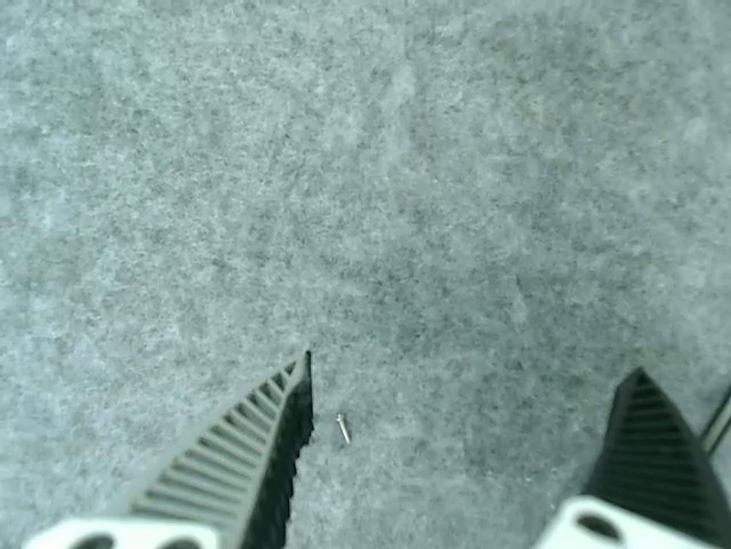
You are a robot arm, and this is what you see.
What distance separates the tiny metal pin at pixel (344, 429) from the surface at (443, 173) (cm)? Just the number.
8.7
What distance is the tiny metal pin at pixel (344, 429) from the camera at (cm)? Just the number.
16.3
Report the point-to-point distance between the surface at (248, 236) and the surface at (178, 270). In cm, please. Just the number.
2.4
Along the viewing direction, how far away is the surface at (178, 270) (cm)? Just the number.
16.2
